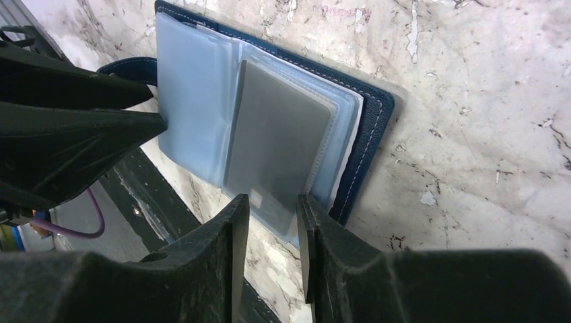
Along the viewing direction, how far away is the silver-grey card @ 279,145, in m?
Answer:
0.148 m
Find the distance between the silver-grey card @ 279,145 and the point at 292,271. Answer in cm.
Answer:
8.7 cm
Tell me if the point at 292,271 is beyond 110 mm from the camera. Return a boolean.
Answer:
true
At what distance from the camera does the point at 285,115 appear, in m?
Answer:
0.140 m
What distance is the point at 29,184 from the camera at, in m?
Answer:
0.155 m
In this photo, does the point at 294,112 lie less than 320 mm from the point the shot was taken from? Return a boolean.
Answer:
true
